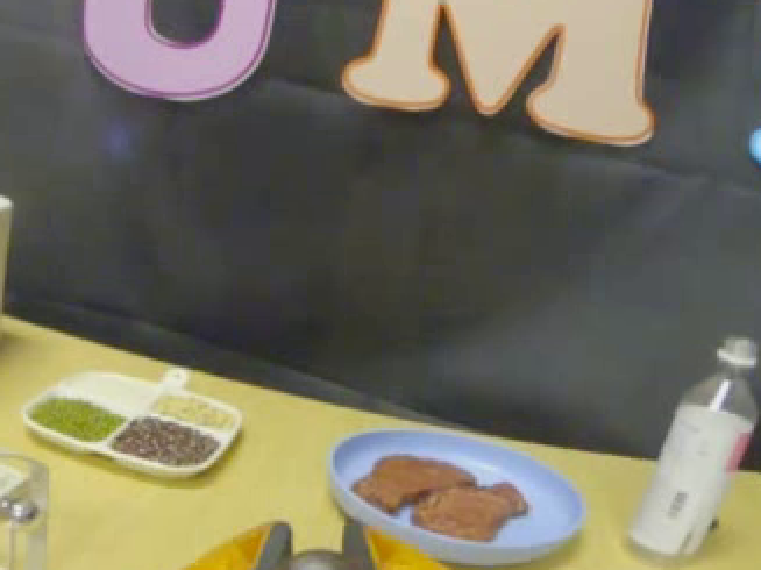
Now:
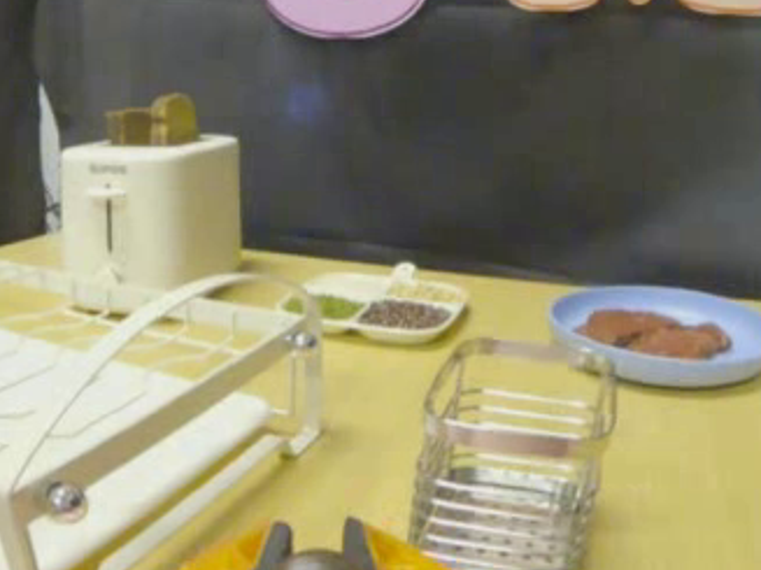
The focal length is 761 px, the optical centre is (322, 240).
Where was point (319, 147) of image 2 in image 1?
[108, 213]
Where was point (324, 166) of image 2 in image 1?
[111, 234]
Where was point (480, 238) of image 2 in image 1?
[268, 337]
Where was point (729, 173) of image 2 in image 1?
[546, 304]
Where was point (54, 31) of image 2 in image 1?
out of view
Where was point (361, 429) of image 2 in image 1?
out of view
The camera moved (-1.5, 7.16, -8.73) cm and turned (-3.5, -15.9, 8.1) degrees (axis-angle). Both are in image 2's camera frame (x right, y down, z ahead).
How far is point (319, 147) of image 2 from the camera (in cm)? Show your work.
In image 1: (108, 213)
Lens distortion: too large to triangulate
Estimated depth ≈ 103.1 cm
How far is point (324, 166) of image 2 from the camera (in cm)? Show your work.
In image 1: (111, 234)
Lens distortion: too large to triangulate
Estimated depth ≈ 103.4 cm
